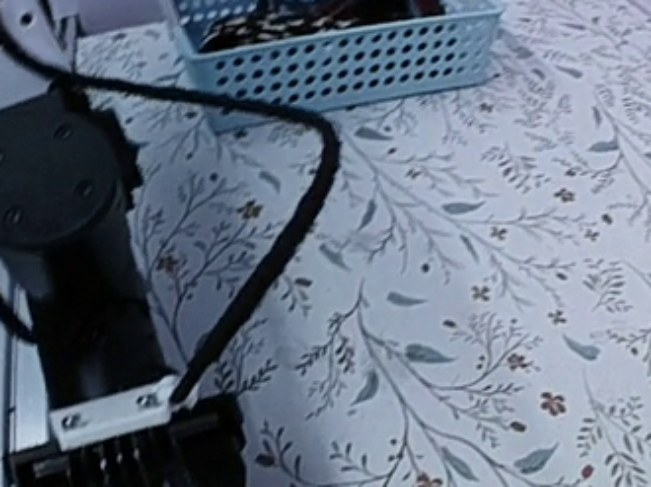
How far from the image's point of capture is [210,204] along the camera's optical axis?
0.504 meters

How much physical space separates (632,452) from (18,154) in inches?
14.13

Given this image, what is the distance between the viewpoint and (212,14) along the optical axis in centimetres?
68.0

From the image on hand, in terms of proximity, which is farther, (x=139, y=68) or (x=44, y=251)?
(x=139, y=68)

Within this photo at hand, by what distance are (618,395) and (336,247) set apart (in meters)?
0.216

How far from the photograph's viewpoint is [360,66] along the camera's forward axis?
0.566 m

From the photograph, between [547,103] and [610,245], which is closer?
[610,245]

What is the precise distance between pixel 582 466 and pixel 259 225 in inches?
10.89

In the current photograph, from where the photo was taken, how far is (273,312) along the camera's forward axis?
1.412 ft

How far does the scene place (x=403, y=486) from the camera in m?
0.347

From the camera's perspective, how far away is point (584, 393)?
0.390 metres

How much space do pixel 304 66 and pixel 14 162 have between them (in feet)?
1.154

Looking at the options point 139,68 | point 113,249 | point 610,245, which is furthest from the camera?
point 139,68

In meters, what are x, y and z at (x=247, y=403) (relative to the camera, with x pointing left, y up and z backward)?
(0.045, -0.093, -0.382)

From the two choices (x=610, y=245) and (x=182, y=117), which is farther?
(x=182, y=117)

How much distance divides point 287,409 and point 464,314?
5.27 inches

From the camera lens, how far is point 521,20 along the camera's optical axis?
742 mm

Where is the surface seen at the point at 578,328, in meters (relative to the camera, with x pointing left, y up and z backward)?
(-0.170, -0.054, -0.426)

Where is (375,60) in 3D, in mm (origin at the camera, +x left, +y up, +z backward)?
(-45, 158, -566)

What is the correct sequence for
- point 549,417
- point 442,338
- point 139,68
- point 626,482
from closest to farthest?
1. point 626,482
2. point 549,417
3. point 442,338
4. point 139,68

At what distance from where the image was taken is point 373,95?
1.952 feet

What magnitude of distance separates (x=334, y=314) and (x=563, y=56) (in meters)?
0.440

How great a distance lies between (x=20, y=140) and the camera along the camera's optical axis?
0.234 meters
